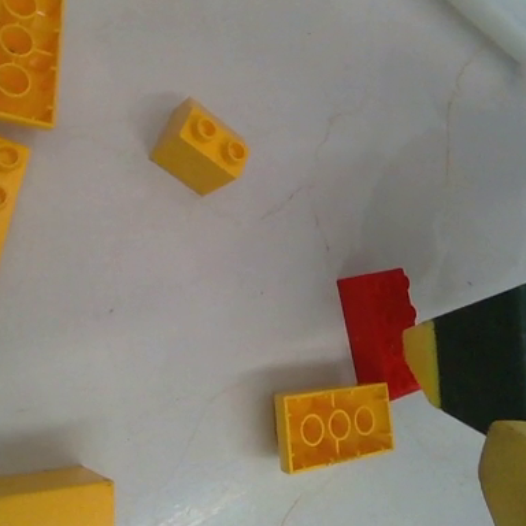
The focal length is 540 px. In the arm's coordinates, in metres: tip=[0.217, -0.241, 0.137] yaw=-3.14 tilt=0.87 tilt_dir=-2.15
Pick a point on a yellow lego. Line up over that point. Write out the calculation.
Yellow lego: at (37, 522)
Spot straight below the gripper: (29, 420)
Error right in the image ~ -0.003 m
Error up in the image ~ -0.028 m
Image right, in the arm's axes = (cos(yaw), sin(yaw)) = (cos(-3.14), sin(-3.14)) = (-1.000, -0.002)
Image up, in the arm's axes = (-sin(yaw), cos(yaw)) = (0.002, -1.000)
Move = error right * image right + error up * image up = -0.003 * (-1.000, -0.002) + (-0.028) * (0.002, -1.000) = (0.003, 0.028) m
New position = tip + move = (0.217, -0.241) + (0.003, 0.028) = (0.220, -0.213) m
Distance to move = sqrt(0.003**2 + 0.028**2) = 0.028 m
Lined up before moving (within 0.02 m)? 0.028 >= 0.02, so no
